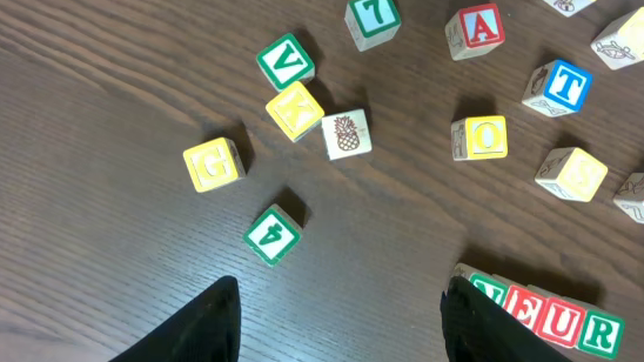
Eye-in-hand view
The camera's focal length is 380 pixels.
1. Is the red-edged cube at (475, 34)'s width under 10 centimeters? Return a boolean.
True
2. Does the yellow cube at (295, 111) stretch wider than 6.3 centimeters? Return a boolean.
False
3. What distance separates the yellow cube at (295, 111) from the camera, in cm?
26.2 centimeters.
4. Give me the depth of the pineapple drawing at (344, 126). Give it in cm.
26.4 centimeters.
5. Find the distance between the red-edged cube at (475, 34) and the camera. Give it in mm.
271 millimeters.
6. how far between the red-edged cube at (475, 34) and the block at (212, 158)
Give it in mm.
204 millimeters.
